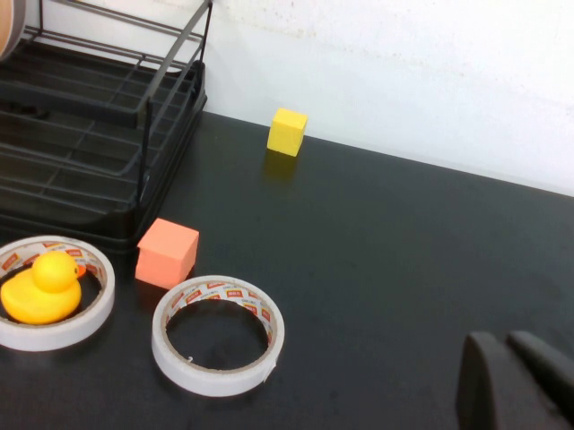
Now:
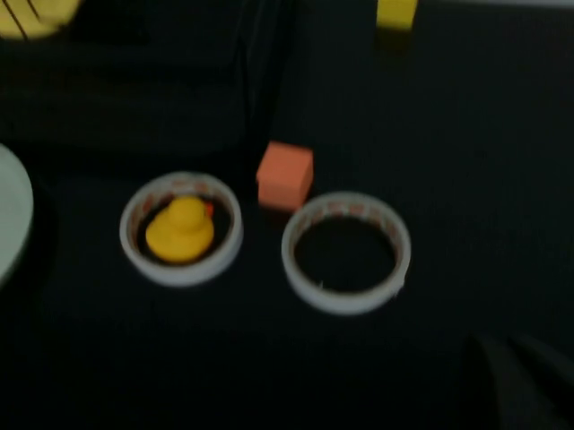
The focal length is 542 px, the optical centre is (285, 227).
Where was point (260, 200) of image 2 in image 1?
[138, 270]
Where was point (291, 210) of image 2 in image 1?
[169, 286]
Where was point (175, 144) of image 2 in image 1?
[55, 208]
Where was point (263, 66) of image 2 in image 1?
[160, 155]
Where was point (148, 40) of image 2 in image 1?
[46, 122]
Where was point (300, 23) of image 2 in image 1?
[198, 136]
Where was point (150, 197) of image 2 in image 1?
[13, 256]
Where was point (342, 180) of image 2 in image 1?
[223, 267]
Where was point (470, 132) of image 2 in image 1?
[343, 244]
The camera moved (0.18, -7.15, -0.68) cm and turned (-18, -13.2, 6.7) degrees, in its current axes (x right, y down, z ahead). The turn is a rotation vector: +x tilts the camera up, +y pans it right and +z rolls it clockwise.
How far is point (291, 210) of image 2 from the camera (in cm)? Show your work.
In image 1: (169, 286)
Lens distortion: small
With the camera's turn undone = (169, 286) rotated by (18, 13.2, -6.7) degrees = (293, 120)
Parallax in y = 120 - 210 = -90 px
Pixels from centre = 120 - 227 = -107 px
Depth = (focal length × move down - pixels from centre × move ahead) / parallax = (542 × (-7.15) - (-107) × (-0.68)) / (-90) = (-3875.3 - 72.76) / (-90) = -3948.06 / (-90) = 43.9 cm
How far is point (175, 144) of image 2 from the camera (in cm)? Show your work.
In image 1: (55, 208)
Lens distortion: small
With the camera's turn undone = (55, 208) rotated by (18, 13.2, -6.7) degrees = (173, 57)
Parallax in y = 57 - 144 = -87 px
Pixels from centre = 57 - 227 = -170 px
Depth = (focal length × move down - pixels from centre × move ahead) / parallax = (542 × (-7.15) - (-170) × (-0.68)) / (-87) = (-3875.3 - 115.6) / (-87) = -3990.9 / (-87) = 45.9 cm
